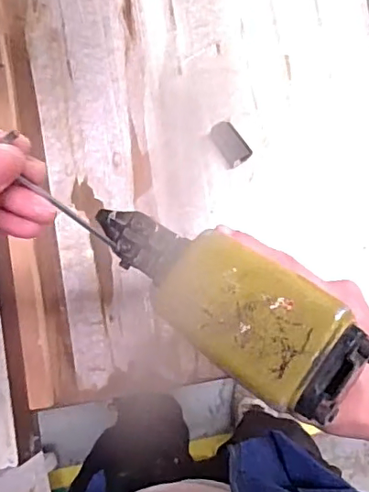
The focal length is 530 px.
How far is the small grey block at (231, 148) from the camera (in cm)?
50.7
